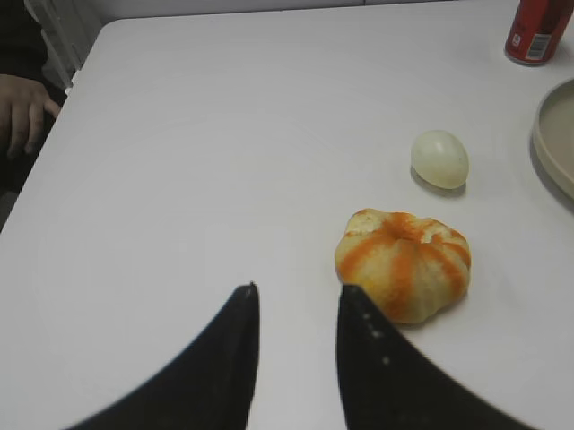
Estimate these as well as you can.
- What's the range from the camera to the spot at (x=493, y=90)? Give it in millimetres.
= 479
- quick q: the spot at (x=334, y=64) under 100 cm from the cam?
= Yes
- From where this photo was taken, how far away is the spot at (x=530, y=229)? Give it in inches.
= 14.3
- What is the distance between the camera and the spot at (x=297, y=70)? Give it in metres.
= 0.528
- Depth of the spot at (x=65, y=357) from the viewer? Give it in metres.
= 0.331
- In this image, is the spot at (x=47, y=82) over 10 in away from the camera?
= Yes
